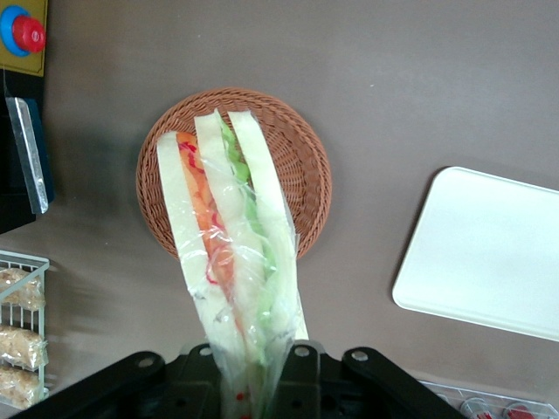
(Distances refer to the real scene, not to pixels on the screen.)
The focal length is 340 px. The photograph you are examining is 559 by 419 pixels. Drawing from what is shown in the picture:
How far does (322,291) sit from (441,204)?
0.826ft

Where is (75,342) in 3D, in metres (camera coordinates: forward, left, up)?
(0.657, 0.403, -0.251)

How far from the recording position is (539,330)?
2.062ft

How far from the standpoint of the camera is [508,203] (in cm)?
55.7

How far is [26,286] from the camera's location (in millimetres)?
570

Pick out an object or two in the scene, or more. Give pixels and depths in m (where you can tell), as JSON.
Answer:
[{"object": "beige rectangular tray", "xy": [488, 257], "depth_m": 0.586}, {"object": "clear-wrapped sandwich", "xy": [229, 253]}, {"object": "round brown wicker basket", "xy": [301, 156], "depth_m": 0.521}]

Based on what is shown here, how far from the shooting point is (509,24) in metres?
0.48

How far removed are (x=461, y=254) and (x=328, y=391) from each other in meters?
0.57

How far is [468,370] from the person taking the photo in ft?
2.17

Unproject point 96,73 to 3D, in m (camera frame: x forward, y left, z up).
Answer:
(0.511, 0.282, 0.213)

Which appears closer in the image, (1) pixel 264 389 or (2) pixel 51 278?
(1) pixel 264 389

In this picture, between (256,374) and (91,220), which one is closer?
(256,374)

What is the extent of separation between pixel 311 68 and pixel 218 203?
432 millimetres

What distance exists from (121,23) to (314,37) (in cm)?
28.2

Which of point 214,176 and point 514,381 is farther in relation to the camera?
point 514,381

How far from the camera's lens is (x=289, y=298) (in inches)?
5.04

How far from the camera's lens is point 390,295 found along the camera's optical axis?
24.17 inches

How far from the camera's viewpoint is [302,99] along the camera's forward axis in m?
0.52
